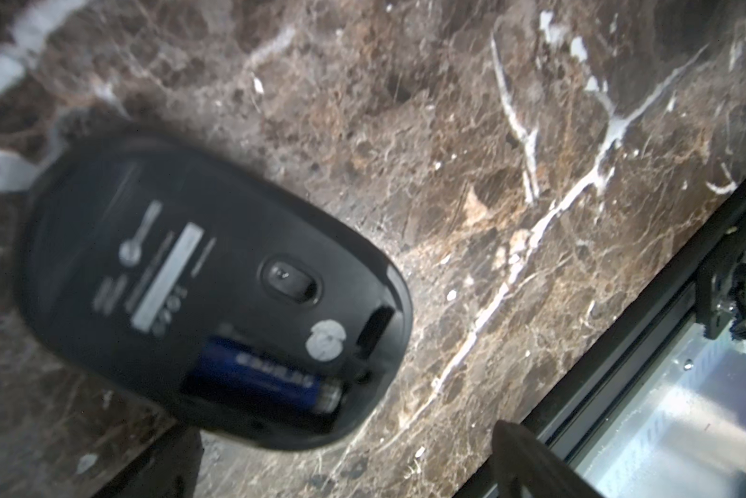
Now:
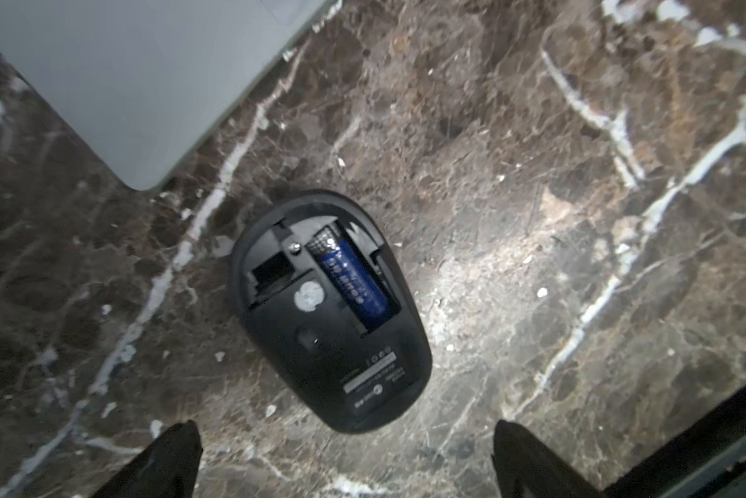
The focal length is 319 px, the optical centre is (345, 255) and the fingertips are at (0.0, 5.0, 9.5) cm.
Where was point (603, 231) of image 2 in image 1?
[504, 240]
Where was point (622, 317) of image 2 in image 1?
[503, 322]
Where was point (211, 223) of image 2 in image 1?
out of view
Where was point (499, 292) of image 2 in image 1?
[416, 292]
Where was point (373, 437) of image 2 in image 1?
[252, 474]
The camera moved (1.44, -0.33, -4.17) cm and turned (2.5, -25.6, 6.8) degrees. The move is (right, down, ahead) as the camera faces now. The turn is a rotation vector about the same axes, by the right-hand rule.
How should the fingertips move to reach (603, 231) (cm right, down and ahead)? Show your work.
Match in image 1: (504, 240)
Lens distortion: small
Without the rotation = (504, 240) rotated by (-2.5, 25.6, -6.8) degrees = (749, 212)
Disparity in x = 749 - 603 = 146 px
Pixels from centre = 749 - 345 = 404 px
Depth = (focal length * move right - pixels from centre * move ahead) / disparity = (319 * 1.44 - 404 * (-4.17)) / 146 = (459.36 - (-1684.68)) / 146 = 2144.04 / 146 = 14.7 cm
Right of the camera = (x - centre x) * depth / focal length = (603 - 345) * 14.7 / 319 = 11.9 cm
Down from the camera = (y - centre y) * depth / focal length = (231 - 255) * 14.7 / 319 = -1.1 cm
Offset = (right, down, depth) - fingertips = (11.9, -1.1, 14.7) - (0.0, 5.0, 9.5) = (11.9, -6.1, 5.2) cm
Would the fingertips close on that exact spot? no
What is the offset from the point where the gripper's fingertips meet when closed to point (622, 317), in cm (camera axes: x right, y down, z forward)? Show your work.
Match in image 1: (503, 322)
Lens distortion: small
Without the rotation = (503, 322) rotated by (-2.5, 25.6, -6.8) degrees = (770, 332)
Disparity in x = 770 - 622 = 148 px
Pixels from centre = 770 - 345 = 425 px
Depth = (focal length * move right - pixels from centre * move ahead) / disparity = (319 * 1.44 - 425 * (-4.17)) / 148 = (459.36 - (-1772.25)) / 148 = 2231.61 / 148 = 15.1 cm
Right of the camera ~ 13.2 cm
Down from the camera ~ 2.7 cm
Offset = (right, down, depth) - fingertips = (13.2, 2.7, 15.1) - (0.0, 5.0, 9.5) = (13.2, -2.3, 5.6) cm
Would the fingertips close on that exact spot? no
